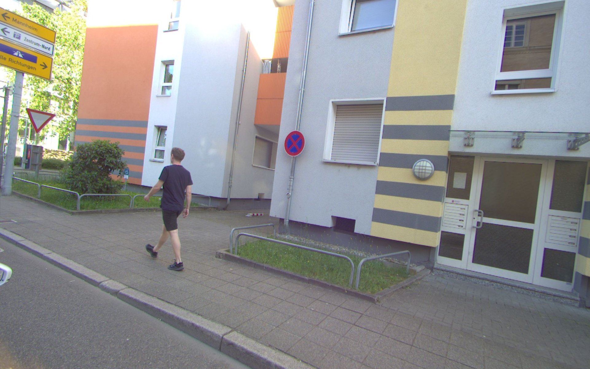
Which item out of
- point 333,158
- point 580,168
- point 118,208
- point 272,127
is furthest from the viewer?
point 272,127

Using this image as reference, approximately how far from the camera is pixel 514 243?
541 centimetres

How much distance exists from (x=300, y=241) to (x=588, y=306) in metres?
4.87

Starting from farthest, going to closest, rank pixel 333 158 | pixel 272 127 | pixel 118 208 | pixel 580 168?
pixel 272 127 → pixel 118 208 → pixel 333 158 → pixel 580 168

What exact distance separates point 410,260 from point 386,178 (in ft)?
5.38

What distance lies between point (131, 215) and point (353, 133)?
6716 millimetres

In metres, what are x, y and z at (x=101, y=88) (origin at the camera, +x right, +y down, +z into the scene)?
(-9.76, -5.04, 15.20)

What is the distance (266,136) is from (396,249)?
31.2ft

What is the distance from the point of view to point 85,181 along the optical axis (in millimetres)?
8964

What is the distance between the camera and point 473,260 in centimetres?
575

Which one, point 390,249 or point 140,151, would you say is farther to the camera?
point 140,151

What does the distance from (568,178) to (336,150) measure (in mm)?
4235

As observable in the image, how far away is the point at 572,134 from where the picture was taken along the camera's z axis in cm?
482

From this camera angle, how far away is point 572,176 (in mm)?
5228

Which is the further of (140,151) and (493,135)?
(140,151)

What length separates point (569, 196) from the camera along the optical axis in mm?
5107

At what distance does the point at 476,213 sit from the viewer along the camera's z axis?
577 centimetres

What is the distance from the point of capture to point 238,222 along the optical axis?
9.74 m

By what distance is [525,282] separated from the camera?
5.35 m

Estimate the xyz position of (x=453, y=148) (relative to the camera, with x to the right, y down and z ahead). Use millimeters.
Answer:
(2953, -788, 5686)

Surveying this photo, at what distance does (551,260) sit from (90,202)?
10705 mm

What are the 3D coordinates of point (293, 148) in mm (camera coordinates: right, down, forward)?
(-81, -993, 7138)

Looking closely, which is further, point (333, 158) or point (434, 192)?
point (333, 158)
